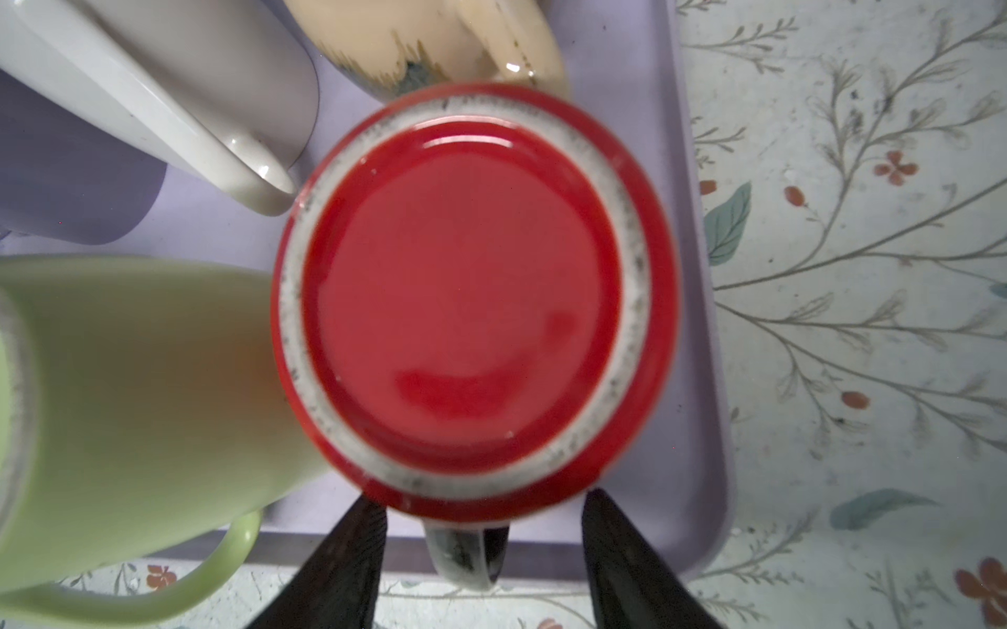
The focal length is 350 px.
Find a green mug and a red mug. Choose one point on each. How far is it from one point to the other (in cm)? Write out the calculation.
Green mug: at (155, 442), depth ≈ 7.8 cm
Red mug: at (477, 295), depth ≈ 6.6 cm
Offset in the image plane ≈ 7.7 cm
Depth offset = 7.8 − 6.6 = 1.2 cm
Straight-line distance = √(offset in the image plane² + depth offset²) = √(7.7² + 1.2²) = 7.8 cm
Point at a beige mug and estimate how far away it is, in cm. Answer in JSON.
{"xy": [400, 46], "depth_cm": 10.9}
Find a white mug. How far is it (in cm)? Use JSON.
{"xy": [190, 77], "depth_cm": 12.6}
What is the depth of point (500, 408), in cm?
6.1
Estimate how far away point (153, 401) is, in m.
0.078
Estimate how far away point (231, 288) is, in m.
0.106
